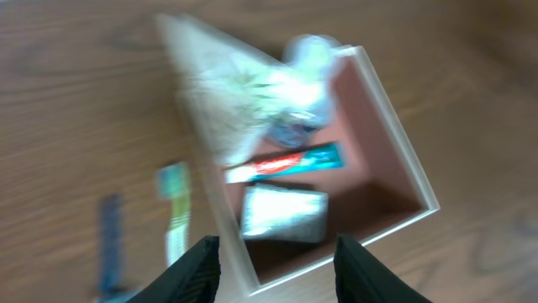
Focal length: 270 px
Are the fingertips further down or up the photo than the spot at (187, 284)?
up
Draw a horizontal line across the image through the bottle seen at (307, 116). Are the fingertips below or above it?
below
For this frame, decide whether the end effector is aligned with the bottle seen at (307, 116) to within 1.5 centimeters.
no
